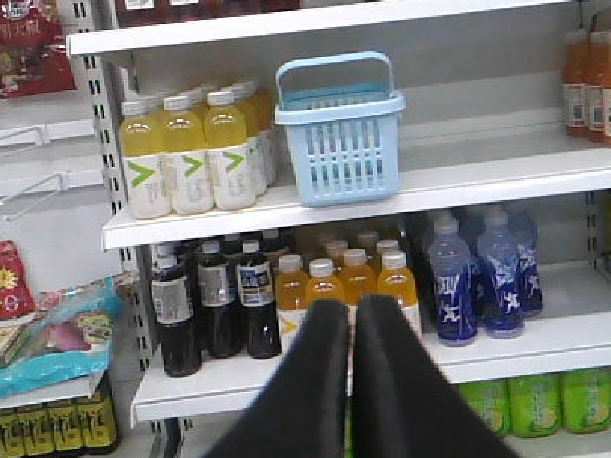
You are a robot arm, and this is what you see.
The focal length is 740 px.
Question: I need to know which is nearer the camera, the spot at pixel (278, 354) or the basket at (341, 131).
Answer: the basket at (341, 131)

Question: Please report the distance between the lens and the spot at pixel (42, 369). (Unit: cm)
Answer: 121.5 cm

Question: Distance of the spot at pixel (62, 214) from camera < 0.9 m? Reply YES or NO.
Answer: NO

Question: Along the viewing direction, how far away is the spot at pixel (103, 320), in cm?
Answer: 134.6 cm

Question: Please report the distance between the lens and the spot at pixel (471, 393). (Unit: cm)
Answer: 139.0 cm

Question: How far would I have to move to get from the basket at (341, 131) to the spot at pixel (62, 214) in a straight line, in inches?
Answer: 27.4 in

